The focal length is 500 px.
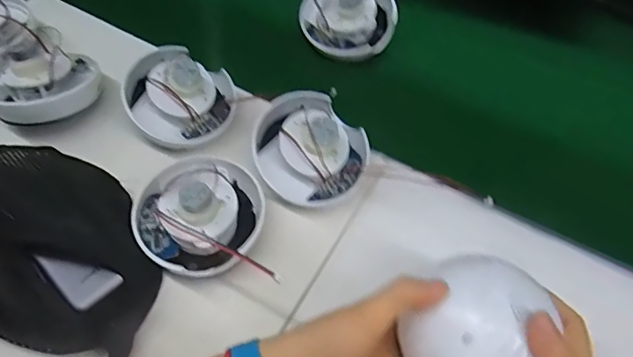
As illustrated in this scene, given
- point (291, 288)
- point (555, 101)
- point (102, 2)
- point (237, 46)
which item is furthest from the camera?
point (237, 46)

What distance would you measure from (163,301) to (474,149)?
401 mm

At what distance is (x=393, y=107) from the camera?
60.3 cm

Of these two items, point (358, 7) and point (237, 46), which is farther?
point (237, 46)

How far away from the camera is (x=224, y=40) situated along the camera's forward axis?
1002mm

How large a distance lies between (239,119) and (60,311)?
0.223m

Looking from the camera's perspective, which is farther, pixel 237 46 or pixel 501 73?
pixel 237 46

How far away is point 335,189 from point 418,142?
196mm

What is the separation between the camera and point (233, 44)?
102.2 centimetres

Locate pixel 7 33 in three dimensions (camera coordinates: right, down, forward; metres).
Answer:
(-0.319, -0.149, 0.511)

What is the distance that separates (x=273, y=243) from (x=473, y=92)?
31.8 centimetres

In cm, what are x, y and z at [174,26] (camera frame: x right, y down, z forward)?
(-26.3, -28.3, 92.7)

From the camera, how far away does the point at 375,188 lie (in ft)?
1.526

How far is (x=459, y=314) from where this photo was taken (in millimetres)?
318

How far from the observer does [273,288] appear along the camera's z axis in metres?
0.422

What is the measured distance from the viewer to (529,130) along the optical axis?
604 millimetres

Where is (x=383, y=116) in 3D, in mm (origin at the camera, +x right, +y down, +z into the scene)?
(80, -74, 604)

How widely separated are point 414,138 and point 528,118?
135 mm

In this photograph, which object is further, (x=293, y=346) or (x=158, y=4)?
(x=158, y=4)

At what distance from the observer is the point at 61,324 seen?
0.374 m

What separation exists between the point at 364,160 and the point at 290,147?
2.88 inches

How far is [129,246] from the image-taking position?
1.407 ft

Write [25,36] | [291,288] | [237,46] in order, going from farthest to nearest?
[237,46] → [25,36] → [291,288]
